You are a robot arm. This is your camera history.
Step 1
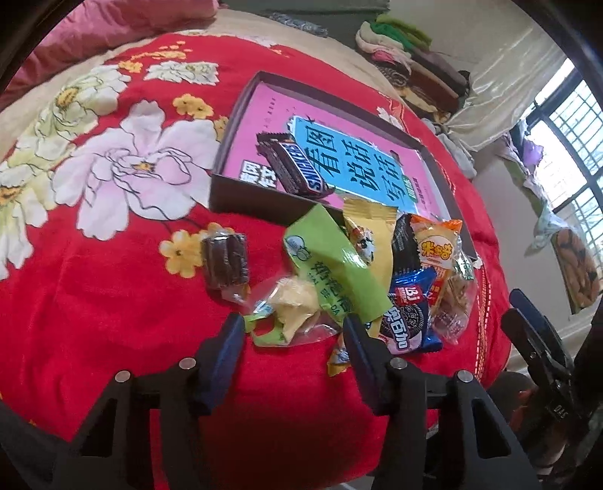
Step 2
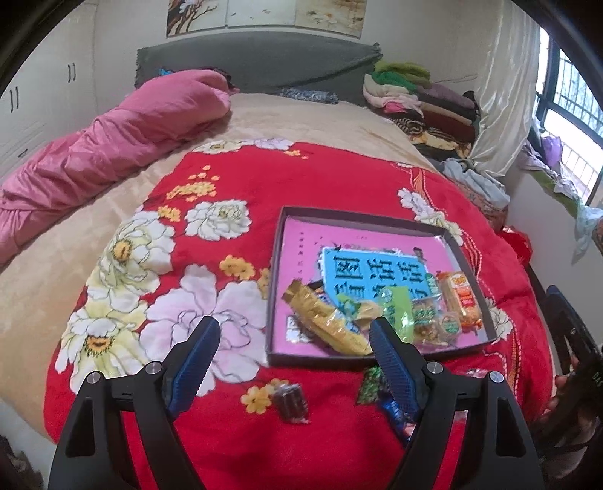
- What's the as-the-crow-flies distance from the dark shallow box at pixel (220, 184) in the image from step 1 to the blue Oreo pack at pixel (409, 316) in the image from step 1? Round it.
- Just about 15 cm.
